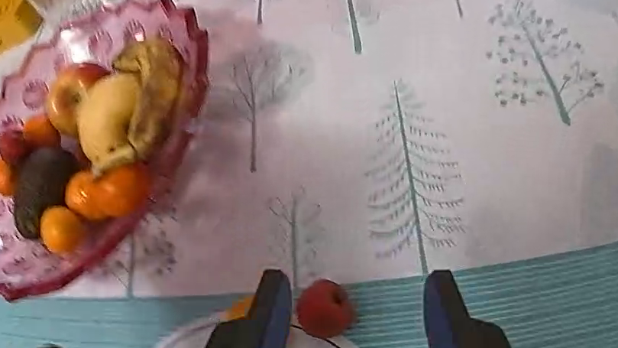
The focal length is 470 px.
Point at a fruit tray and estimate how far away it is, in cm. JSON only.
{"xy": [8, 264], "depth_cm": 27.7}
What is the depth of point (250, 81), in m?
0.376
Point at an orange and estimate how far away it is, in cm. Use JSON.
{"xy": [63, 229], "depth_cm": 28.6}
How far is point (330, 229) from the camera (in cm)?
29.8
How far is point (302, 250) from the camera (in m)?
0.294
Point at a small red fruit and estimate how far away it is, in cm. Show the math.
Pixel: (322, 309)
Endpoints: (308, 286), (340, 334)
Apparent span = sqrt((340 - 308)^2 + (334 - 286)^2) = 58 px
Real span: about 3.2 cm
Depth = focal length * real span / apparent span = 470 * 3.2 / 58 = 25.9 cm
